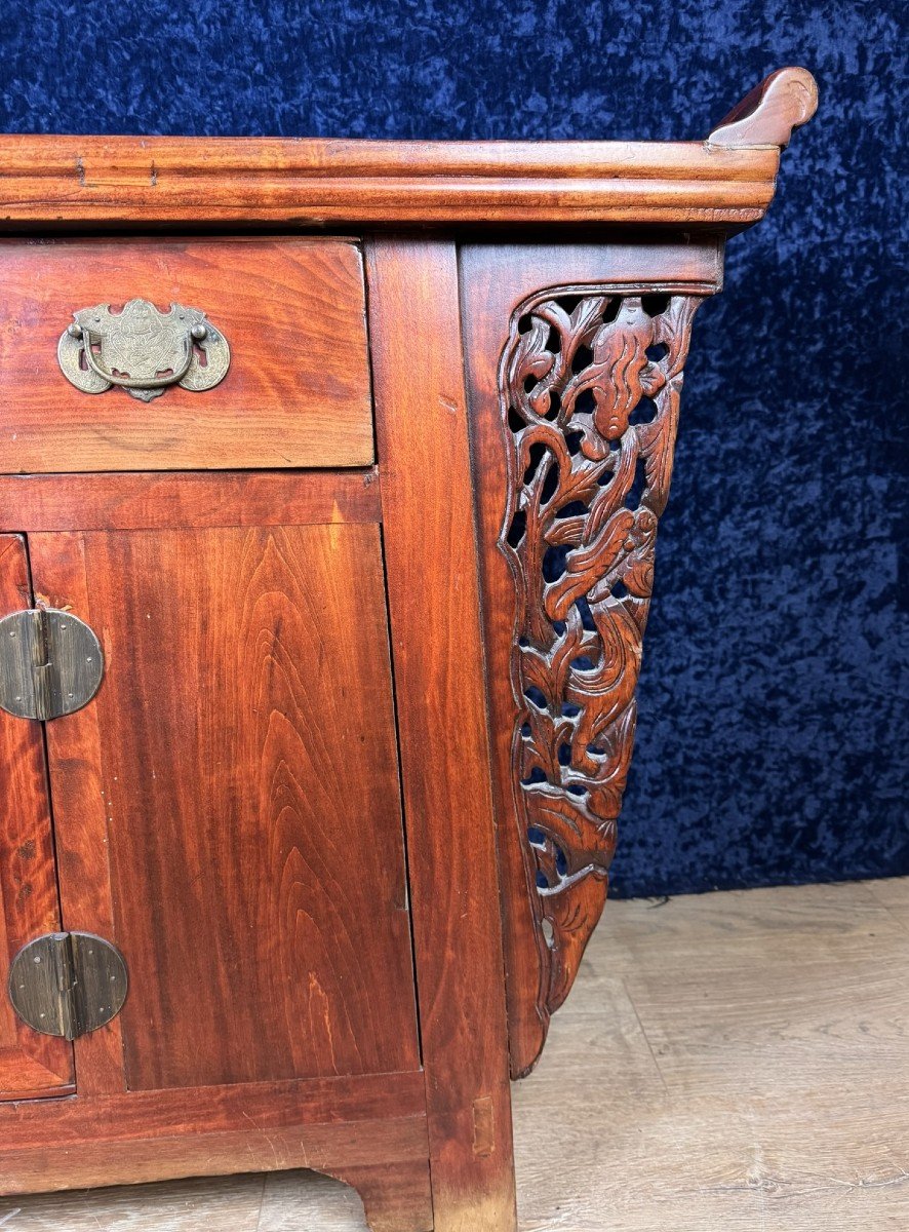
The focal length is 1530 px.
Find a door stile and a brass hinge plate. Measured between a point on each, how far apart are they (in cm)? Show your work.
Door stile: pixel (78, 808), depth ≈ 116.7 cm
Brass hinge plate: pixel (68, 984), depth ≈ 117.6 cm
Gap across the image ≈ 13.6 cm
Depth gap = 117.6 − 116.7 = 0.9 cm
Distance = √(gap across the image² + depth gap²) = √(13.6² + 0.9²) = 13.6 cm
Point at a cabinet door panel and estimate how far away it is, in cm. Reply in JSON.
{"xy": [247, 801], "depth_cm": 118.1}
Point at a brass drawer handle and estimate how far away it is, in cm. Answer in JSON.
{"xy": [142, 350], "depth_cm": 112.3}
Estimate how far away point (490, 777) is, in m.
1.206
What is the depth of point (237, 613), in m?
1.166
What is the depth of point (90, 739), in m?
1.164
